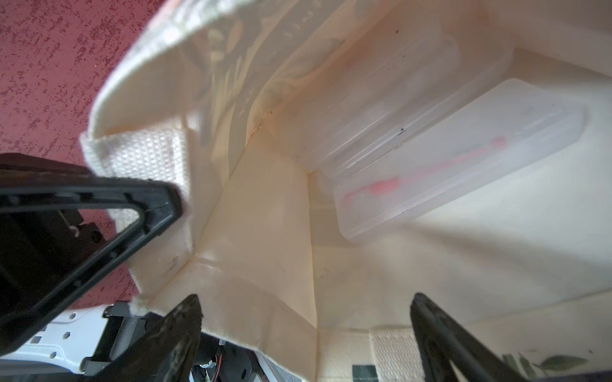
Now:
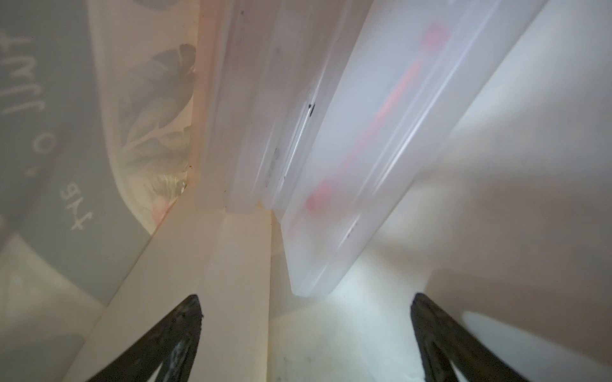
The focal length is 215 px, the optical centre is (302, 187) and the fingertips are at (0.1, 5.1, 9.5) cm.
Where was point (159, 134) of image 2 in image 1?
[289, 81]
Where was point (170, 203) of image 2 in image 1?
[253, 131]
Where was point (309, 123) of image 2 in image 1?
[397, 136]
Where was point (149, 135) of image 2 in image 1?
[285, 79]
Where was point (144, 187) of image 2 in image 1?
[255, 111]
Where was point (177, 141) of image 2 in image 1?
[286, 91]
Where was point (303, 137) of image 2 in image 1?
[387, 141]
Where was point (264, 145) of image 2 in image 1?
[354, 134]
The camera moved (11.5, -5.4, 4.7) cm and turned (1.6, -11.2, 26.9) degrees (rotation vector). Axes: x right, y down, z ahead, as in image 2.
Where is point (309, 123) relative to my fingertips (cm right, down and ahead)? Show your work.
Same point in image 1: (397, 136)
Lens distortion: small
With the camera's turn undone = (397, 136) rotated by (-1.6, 11.2, -26.9) degrees = (413, 86)
Disparity in x = 413 − 309 = 104 px
Pixels from centre = 413 − 302 = 111 px
Depth = (focal length × move right − pixels from centre × move ahead) ÷ disparity = (215 × 11.5 − 111 × 4.7) ÷ 104 = (2472.5 − 521.7) ÷ 104 = 1950.8 ÷ 104 = 18.8 cm
Right of the camera ≈ 0.6 cm
Down from the camera ≈ -5.2 cm
From the fingertips = (right, down, depth) − fingertips = (0.6, -5.2, 18.8) − (0.1, 5.1, 9.5) = (0.5, -10.3, 9.3) cm
Would the fingertips close on that exact spot? no
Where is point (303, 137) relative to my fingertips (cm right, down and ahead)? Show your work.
Same point in image 1: (387, 141)
Lens distortion: small
With the camera's turn undone = (387, 141) rotated by (-1.6, 11.2, -26.9) degrees = (405, 97)
Disparity in x = 405 − 303 = 102 px
Pixels from centre = 405 − 302 = 103 px
Depth = (focal length × move right − pixels from centre × move ahead) ÷ disparity = (215 × 11.5 − 103 × 4.7) ÷ 102 = (2472.5 − 484.1) ÷ 102 = 1988.4 ÷ 102 = 19.5 cm
Right of the camera ≈ 0.1 cm
Down from the camera ≈ -4.2 cm
From the fingertips = (right, down, depth) − fingertips = (0.1, -4.2, 19.5) − (0.1, 5.1, 9.5) = (0.0, -9.3, 10.0) cm
Would the fingertips close on that exact spot? no
